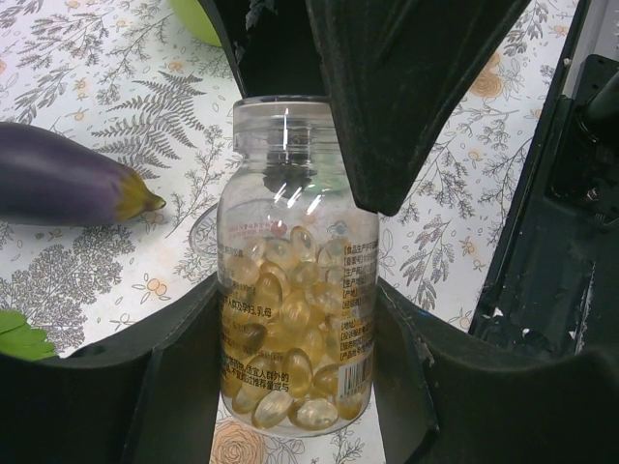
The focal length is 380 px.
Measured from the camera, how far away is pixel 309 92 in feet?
0.506

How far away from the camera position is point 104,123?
14.19 inches

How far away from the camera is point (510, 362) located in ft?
0.212

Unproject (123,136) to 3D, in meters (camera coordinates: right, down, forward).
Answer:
(-0.168, -0.093, 0.354)

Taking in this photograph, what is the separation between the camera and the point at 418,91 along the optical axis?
0.294ft

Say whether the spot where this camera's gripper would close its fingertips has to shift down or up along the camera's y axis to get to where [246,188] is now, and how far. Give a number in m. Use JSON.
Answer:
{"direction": "up", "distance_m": 0.031}

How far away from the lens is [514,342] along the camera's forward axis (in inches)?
11.20

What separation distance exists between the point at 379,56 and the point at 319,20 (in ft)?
0.050

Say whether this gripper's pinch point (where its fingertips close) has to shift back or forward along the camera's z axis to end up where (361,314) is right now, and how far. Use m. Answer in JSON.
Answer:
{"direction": "back", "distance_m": 0.043}

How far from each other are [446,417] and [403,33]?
0.257ft

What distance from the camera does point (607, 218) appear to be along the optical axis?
0.323 m

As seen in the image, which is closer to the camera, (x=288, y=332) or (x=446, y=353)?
(x=446, y=353)

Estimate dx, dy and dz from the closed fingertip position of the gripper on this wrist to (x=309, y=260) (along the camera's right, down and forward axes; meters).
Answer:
(0.003, -0.012, -0.051)

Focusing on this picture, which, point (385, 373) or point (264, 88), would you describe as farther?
point (264, 88)

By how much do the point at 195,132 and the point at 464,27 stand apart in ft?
1.010

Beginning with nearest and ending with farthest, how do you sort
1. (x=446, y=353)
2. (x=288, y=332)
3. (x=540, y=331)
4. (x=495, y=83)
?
(x=446, y=353) < (x=288, y=332) < (x=540, y=331) < (x=495, y=83)

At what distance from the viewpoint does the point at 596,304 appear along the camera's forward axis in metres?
0.295

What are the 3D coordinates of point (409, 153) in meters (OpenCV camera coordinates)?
(0.026, -0.020, 0.093)

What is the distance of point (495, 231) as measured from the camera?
320 millimetres

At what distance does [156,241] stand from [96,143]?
0.122 metres

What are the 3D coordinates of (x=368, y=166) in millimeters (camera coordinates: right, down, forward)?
(16, -16, 90)

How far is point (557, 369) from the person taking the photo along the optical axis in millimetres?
40

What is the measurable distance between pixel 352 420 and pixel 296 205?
0.220 ft

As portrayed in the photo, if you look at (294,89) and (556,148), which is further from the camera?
(556,148)

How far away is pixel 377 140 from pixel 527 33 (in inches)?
18.22

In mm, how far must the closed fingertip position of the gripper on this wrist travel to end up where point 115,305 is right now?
201

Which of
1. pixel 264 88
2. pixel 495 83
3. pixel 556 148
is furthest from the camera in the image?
pixel 495 83
